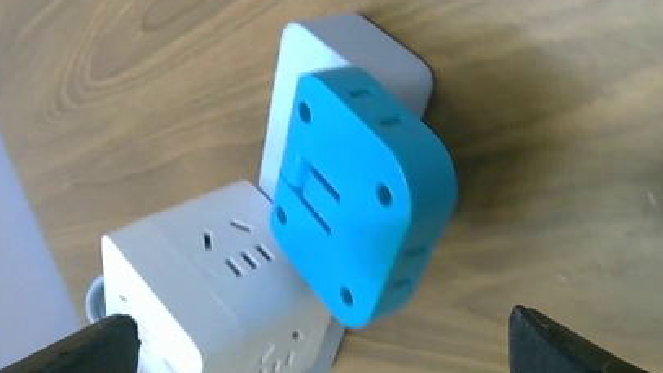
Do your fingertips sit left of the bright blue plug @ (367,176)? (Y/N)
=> Y.
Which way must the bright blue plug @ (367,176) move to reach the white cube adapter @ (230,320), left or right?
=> Left.
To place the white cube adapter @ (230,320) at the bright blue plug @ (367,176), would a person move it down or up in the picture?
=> Up.
